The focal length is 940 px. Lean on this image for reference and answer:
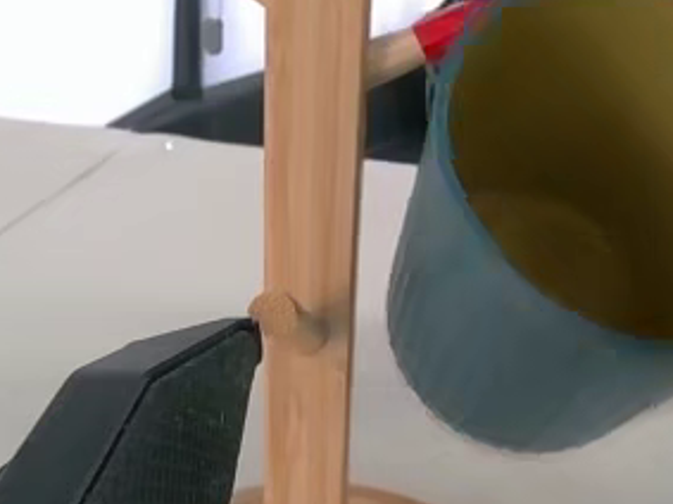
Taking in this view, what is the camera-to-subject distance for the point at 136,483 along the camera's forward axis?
7.5 centimetres

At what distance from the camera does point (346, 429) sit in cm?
24.8

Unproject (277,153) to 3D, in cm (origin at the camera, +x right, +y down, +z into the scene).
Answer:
(-1.2, -2.1, 21.1)

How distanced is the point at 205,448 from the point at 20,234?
0.511m

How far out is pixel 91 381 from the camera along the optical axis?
0.080m

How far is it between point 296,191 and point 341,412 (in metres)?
0.063

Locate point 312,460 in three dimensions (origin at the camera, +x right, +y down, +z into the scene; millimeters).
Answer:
(-6, 55, 251)

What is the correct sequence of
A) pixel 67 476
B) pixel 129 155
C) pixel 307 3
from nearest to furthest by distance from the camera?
1. pixel 67 476
2. pixel 307 3
3. pixel 129 155

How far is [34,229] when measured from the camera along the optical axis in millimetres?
579

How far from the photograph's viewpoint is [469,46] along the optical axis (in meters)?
0.198

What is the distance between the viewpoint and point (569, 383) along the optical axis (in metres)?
0.179

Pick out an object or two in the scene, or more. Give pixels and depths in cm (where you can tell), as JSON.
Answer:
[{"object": "post", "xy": [322, 60], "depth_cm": 20.1}, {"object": "mug", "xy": [624, 181]}]

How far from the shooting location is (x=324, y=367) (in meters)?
0.235

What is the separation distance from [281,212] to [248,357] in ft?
0.370

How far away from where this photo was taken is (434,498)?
1.208ft

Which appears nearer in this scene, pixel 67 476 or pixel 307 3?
pixel 67 476

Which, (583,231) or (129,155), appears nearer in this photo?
(583,231)

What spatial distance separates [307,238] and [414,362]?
0.131ft
